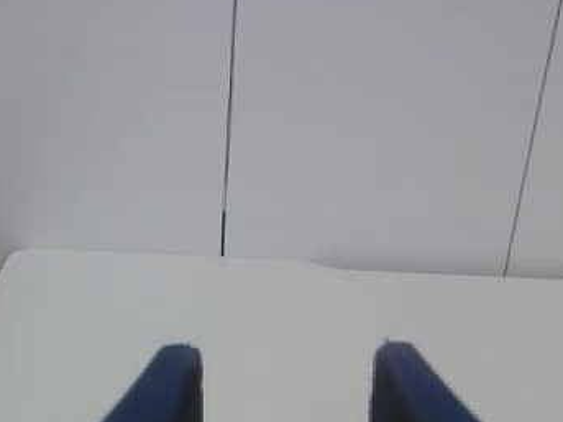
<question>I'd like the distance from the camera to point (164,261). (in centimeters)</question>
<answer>About 107.2 cm.</answer>
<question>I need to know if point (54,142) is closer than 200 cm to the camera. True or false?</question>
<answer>true</answer>
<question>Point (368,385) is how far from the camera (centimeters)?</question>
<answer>The depth is 85.2 cm.</answer>
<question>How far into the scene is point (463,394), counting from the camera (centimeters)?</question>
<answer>The depth is 85.0 cm.</answer>
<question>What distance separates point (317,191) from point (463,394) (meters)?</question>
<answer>Estimated: 0.341 m.</answer>
